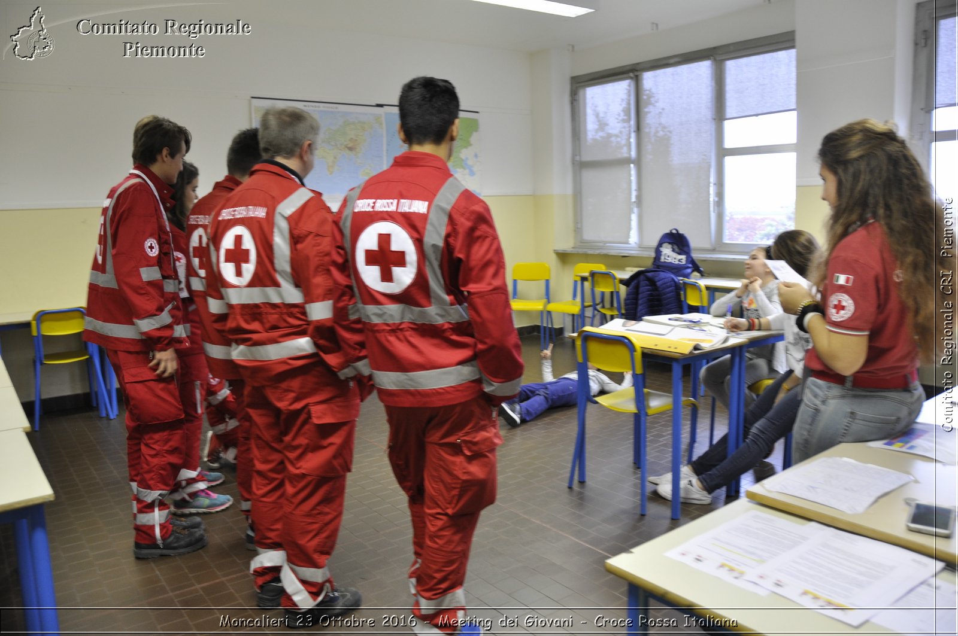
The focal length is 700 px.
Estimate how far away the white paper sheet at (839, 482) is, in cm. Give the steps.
Edge pixels: (763, 486), (915, 479)
Actual size parallel to the image plane ≈ 36.7 cm
Size in pixels = √((915 - 763)² + (486 - 479)²) = 152 px
Distance = focal length × actual size / size in pixels = 700 × 36.7 / 152 = 169.0 cm
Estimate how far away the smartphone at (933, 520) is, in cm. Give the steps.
Edge pixels: (908, 516), (954, 523)
Actual size parallel to the image plane ≈ 9.9 cm
Size in pixels = √((954 - 908)² + (523 - 516)²) = 47 px
Distance = focal length × actual size / size in pixels = 700 × 9.9 / 47 = 147.4 cm
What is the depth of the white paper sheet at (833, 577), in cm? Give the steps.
Edge pixels: (748, 577), (941, 565)
Actual size parallel to the image plane ≈ 36.5 cm
Size in pixels = √((941 - 748)² + (577 - 565)²) = 193 px
Distance = focal length × actual size / size in pixels = 700 × 36.5 / 193 = 132.4 cm
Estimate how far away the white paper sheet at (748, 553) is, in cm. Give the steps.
Edge pixels: (666, 555), (821, 527)
Actual size parallel to the image plane ≈ 32.3 cm
Size in pixels = √((821 - 666)² + (555 - 527)²) = 158 px
Distance = focal length × actual size / size in pixels = 700 × 32.3 / 158 = 143.1 cm
